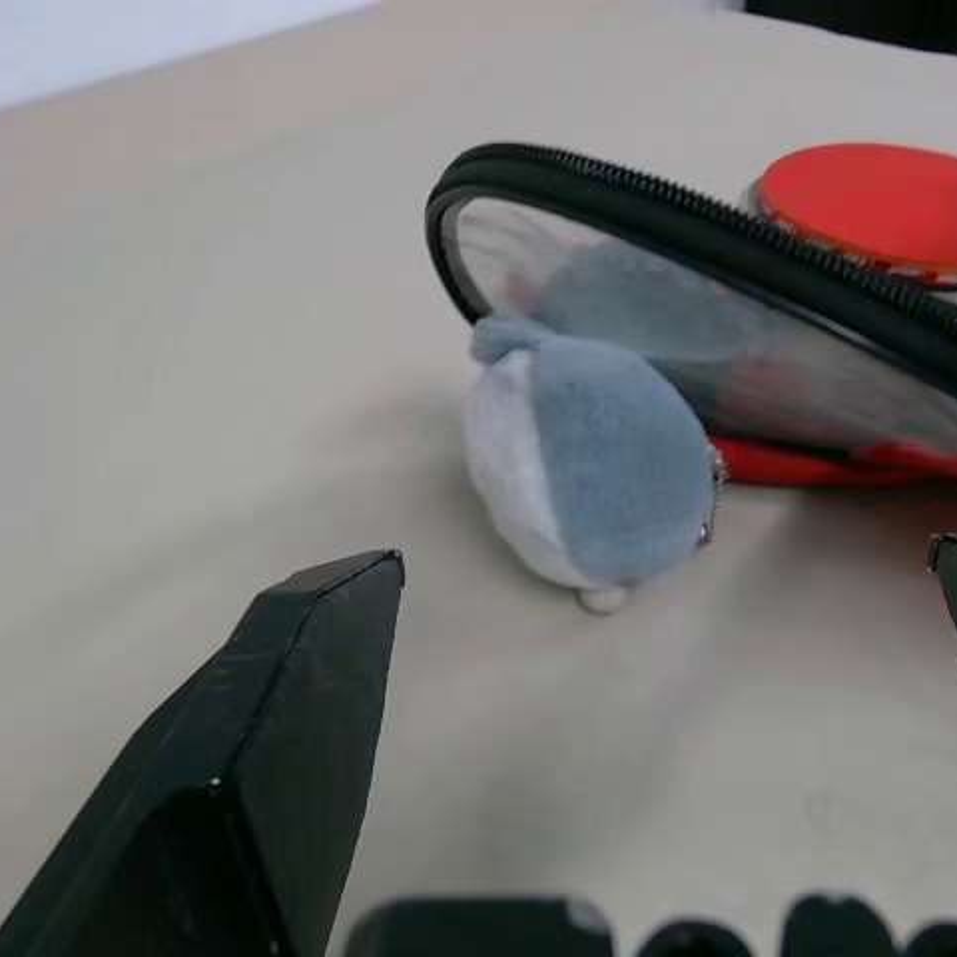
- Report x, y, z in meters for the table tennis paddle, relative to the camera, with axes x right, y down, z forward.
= 0.190, -0.144, 0.419
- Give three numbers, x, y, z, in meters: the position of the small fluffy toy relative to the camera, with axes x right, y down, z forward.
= 0.002, -0.005, 0.200
